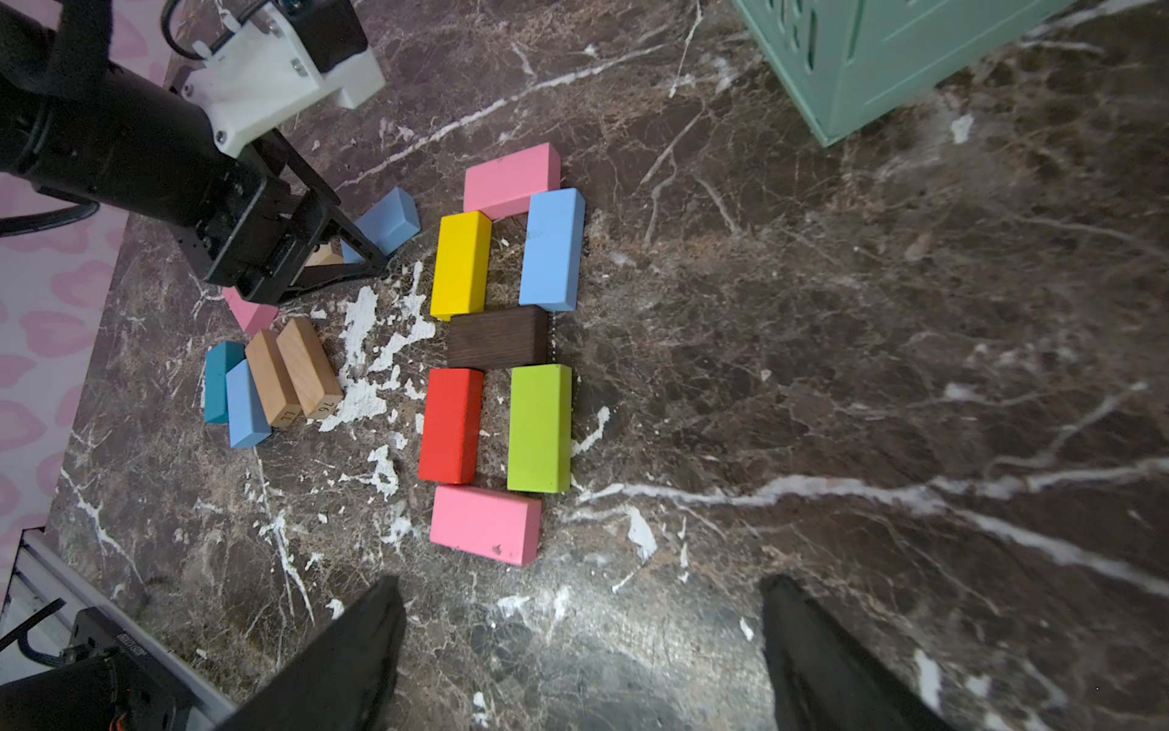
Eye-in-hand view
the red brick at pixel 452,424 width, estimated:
1.3 inches
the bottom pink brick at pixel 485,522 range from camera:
8.4 inches
